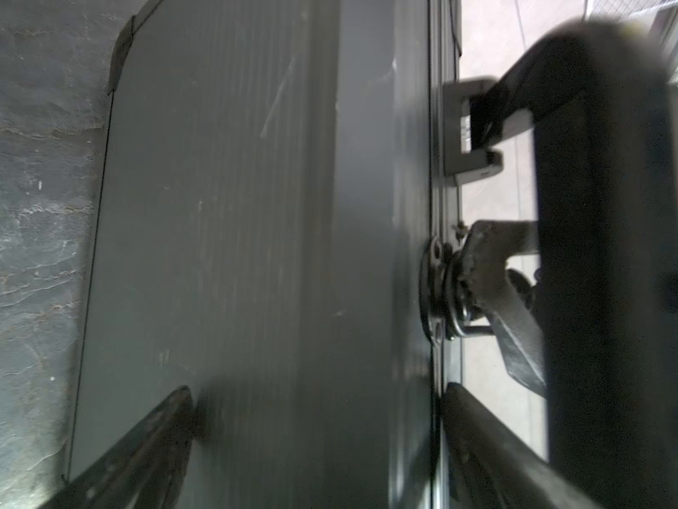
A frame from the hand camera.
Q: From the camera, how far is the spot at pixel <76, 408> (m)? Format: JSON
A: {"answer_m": 0.172}
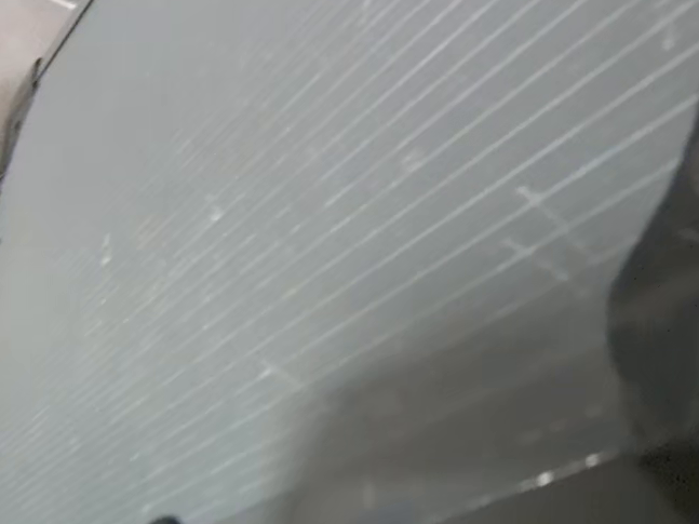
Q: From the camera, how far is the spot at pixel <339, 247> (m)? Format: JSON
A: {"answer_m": 0.123}
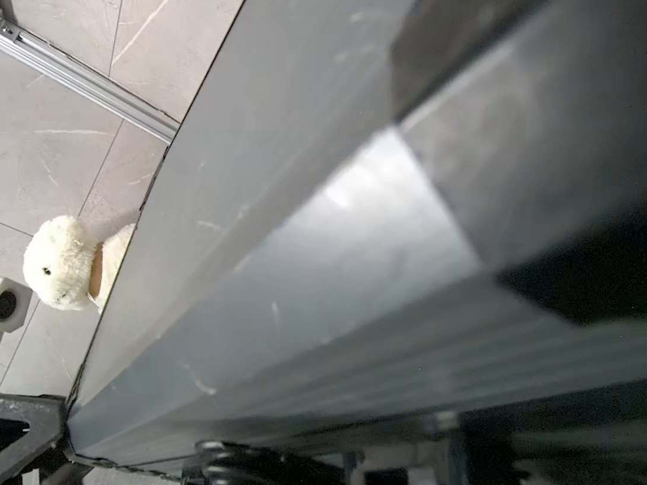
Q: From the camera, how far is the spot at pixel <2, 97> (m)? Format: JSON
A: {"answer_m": 0.639}
